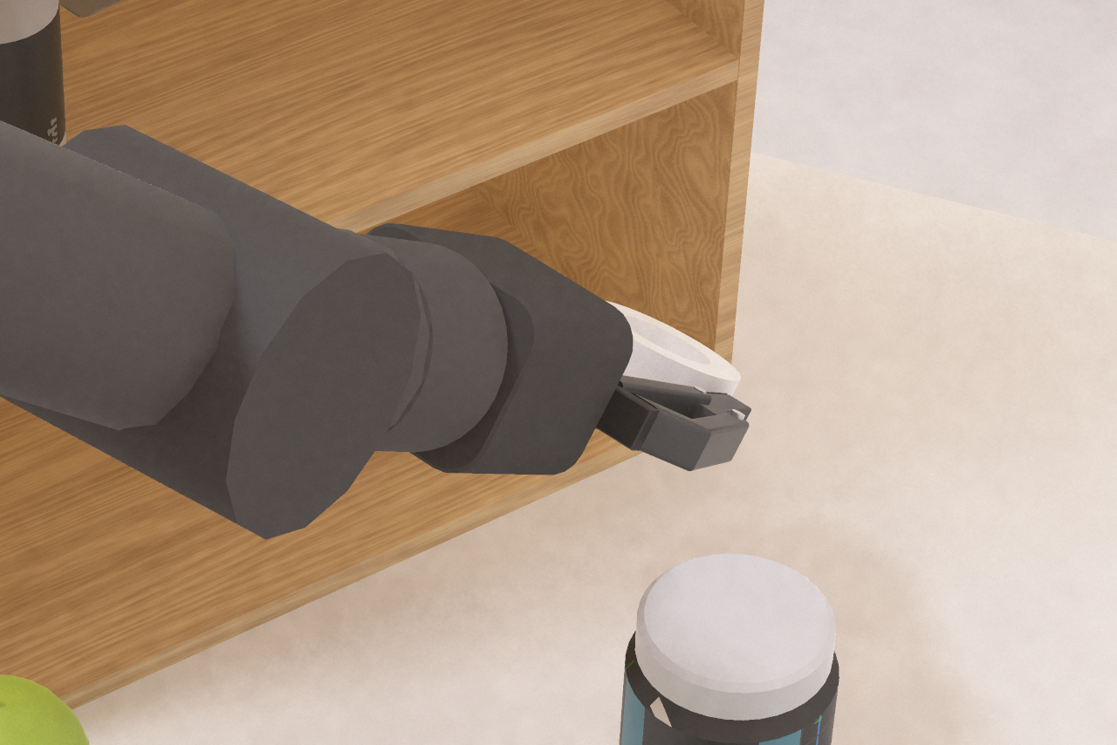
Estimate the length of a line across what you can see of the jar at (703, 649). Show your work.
Physical size: about 6.2 cm
Endpoints: (627, 649), (833, 649)
Apparent size = 833 - 627 = 206 px
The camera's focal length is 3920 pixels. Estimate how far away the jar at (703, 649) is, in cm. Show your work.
Distance from the camera = focal length * physical size / apparent size = 3920 * 6.2 / 206 = 118.0 cm
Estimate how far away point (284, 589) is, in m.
1.322
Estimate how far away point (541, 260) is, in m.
1.462
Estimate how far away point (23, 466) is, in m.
1.364
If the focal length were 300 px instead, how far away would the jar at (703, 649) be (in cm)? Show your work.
Distance from the camera = focal length * physical size / apparent size = 300 * 6.2 / 206 = 9.0 cm
